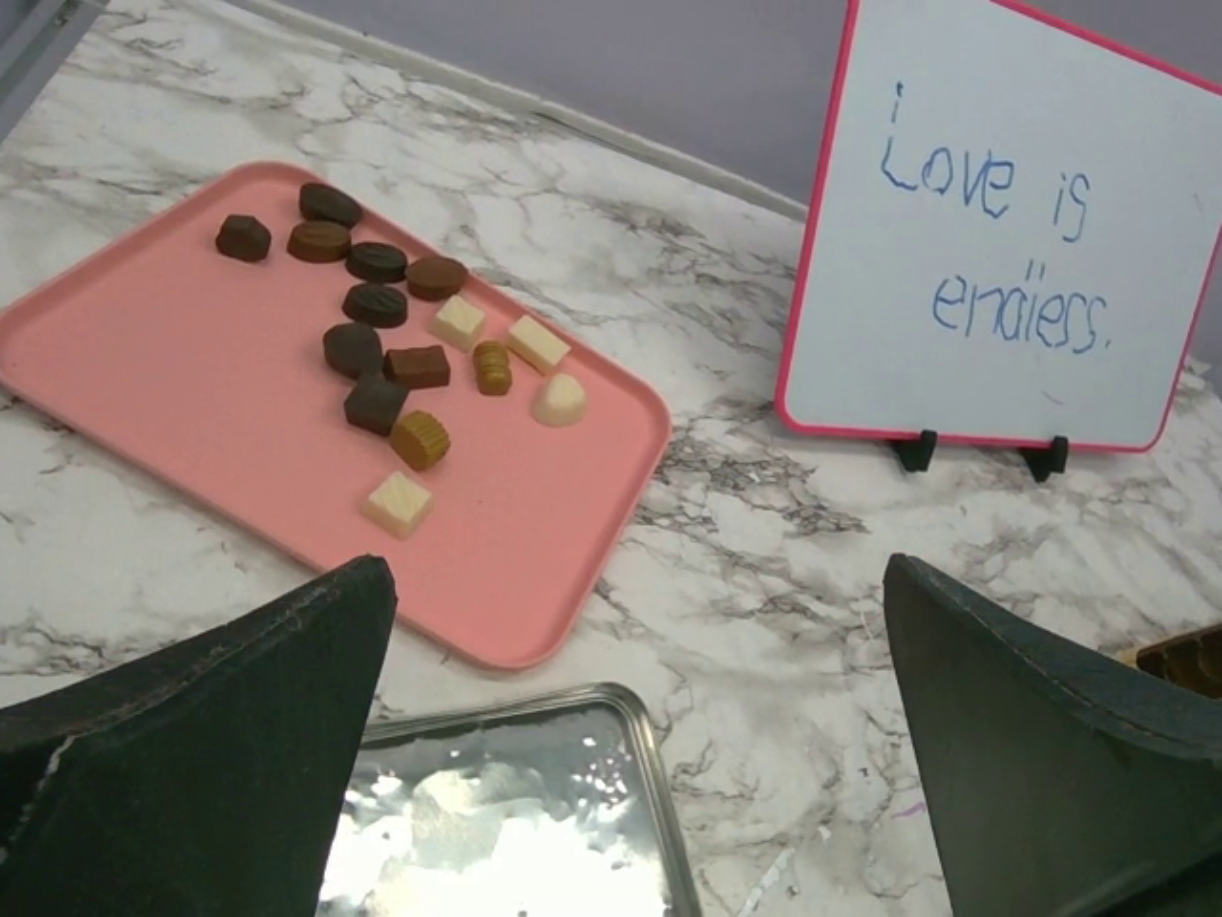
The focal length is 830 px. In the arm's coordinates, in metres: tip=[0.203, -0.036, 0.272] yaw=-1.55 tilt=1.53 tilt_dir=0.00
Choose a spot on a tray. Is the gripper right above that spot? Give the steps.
Tray: at (146, 402)
Going straight down, the gripper lands at: (394, 867)
Offset right in the picture ≈ -0.157 m
Offset up in the picture ≈ 0.194 m
Picture right, in the arm's axes = (cos(yaw), sin(yaw)) = (cos(-1.55), sin(-1.55)) = (0.021, -1.000)
Picture up, in the arm's axes = (-sin(yaw), cos(yaw)) = (1.000, 0.021)
Move = offset right × picture right + offset up × picture up = -0.157 × (0.021, -1.000) + 0.194 × (1.000, 0.021) = (0.191, 0.161) m
Target = tip + move = (0.203, -0.036) + (0.191, 0.161) = (0.394, 0.125) m
Distance to move = √(0.191² + 0.161²) = 0.250 m
Lined up (within 0.02 m)? 0.250 ≥ 0.02, so no
